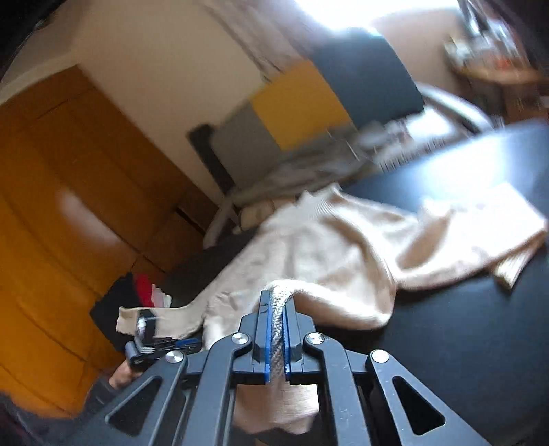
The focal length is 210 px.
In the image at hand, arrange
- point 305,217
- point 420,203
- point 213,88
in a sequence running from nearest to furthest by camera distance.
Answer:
point 420,203 < point 305,217 < point 213,88

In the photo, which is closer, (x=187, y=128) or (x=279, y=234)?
(x=279, y=234)

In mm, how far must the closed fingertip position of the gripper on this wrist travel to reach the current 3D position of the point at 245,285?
358

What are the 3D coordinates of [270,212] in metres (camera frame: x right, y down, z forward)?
(-0.011, -0.110, 0.893)

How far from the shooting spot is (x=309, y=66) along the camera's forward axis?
28.27 inches

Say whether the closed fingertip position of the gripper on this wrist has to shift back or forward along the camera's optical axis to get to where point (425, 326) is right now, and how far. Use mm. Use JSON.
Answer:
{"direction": "forward", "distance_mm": 65}

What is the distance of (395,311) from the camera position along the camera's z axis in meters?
0.235

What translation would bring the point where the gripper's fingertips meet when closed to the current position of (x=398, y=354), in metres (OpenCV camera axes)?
(0.150, 0.104, 0.066)

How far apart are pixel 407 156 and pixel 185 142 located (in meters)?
1.432

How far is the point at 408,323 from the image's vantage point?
21.3 cm

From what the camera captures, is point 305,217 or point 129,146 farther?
point 129,146

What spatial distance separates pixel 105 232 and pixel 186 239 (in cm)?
59.1

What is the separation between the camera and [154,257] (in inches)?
47.86

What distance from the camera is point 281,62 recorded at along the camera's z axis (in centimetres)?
80.0

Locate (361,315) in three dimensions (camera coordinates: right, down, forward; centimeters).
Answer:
(10.0, 8.7, 21.5)

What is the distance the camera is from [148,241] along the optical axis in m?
1.219

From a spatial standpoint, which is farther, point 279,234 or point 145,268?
point 145,268

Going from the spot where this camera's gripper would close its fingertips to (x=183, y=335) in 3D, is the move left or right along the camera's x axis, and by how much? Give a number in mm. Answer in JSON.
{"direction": "left", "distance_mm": 221}

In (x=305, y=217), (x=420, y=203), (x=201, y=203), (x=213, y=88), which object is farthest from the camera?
(x=201, y=203)

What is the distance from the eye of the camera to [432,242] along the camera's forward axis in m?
0.243

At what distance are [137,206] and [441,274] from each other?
153.4cm

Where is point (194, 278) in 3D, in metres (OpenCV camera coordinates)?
(-0.298, 0.147, 0.747)

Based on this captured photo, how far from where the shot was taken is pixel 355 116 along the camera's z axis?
2.530 feet

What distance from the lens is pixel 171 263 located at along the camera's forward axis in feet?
4.213

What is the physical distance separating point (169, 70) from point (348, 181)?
1347 millimetres

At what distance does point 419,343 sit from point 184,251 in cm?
143.3

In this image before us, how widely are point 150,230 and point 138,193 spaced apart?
11.03 inches
